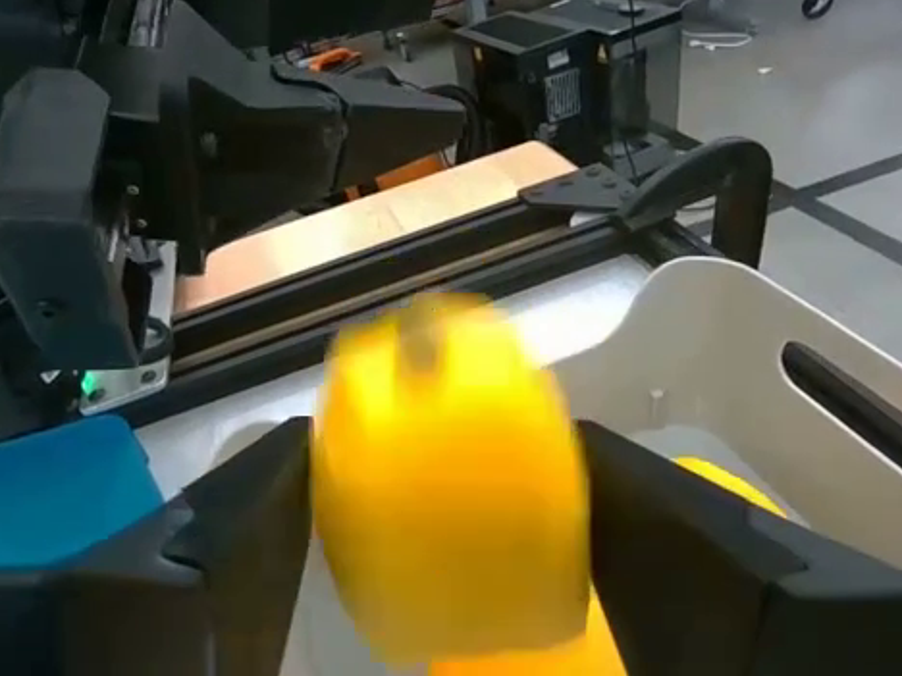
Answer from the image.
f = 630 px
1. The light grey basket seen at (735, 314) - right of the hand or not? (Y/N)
Y
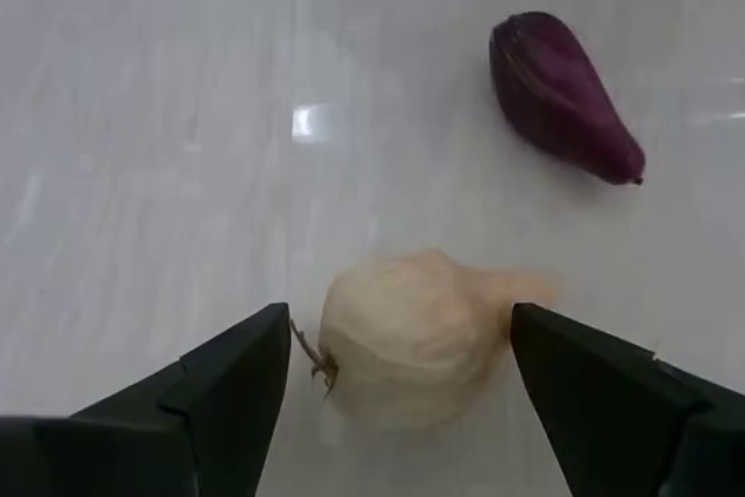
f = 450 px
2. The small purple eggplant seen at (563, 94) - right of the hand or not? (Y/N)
Y
